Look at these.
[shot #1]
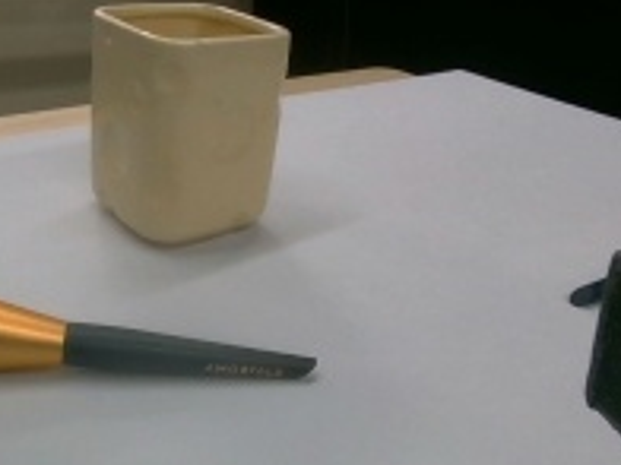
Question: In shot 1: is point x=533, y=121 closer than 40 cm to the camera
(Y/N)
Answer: N

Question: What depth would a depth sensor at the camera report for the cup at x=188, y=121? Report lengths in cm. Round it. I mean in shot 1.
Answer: 32

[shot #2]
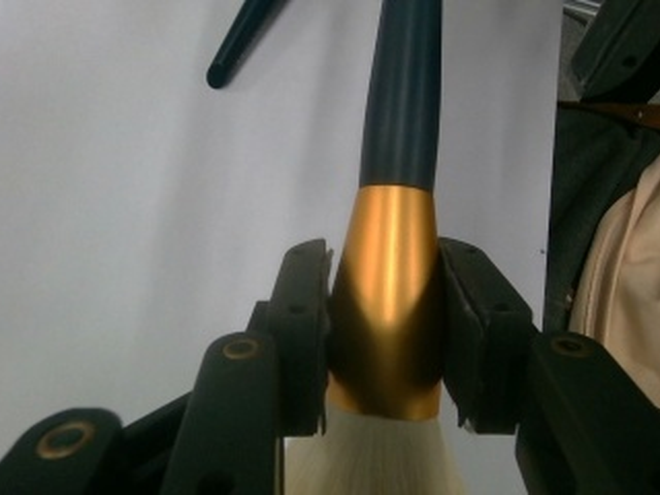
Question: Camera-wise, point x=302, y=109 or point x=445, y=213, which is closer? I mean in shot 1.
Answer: point x=445, y=213

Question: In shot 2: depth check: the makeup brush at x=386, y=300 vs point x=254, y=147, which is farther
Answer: point x=254, y=147

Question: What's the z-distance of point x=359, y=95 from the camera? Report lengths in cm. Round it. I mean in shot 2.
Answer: 22

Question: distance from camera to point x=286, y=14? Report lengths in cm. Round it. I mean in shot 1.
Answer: 155

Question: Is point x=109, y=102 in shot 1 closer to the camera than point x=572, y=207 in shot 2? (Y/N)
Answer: N

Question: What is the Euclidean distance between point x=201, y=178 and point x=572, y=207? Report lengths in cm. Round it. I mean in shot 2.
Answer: 24

